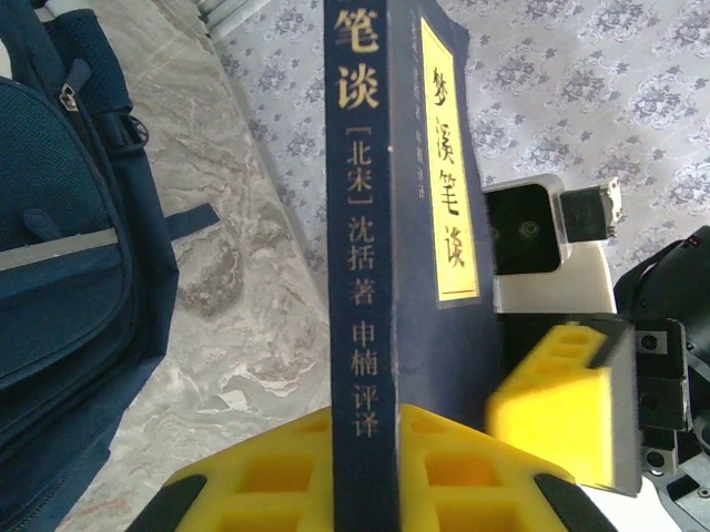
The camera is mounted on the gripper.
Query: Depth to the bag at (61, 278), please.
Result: It's about 23.4cm away.
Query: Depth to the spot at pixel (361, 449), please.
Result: It's about 5.4cm away.
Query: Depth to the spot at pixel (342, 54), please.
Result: It's about 6.1cm away.
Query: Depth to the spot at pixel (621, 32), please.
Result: It's about 51.1cm away.
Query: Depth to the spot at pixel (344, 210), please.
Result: It's about 5.9cm away.
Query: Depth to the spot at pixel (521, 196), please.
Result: It's about 19.2cm away.
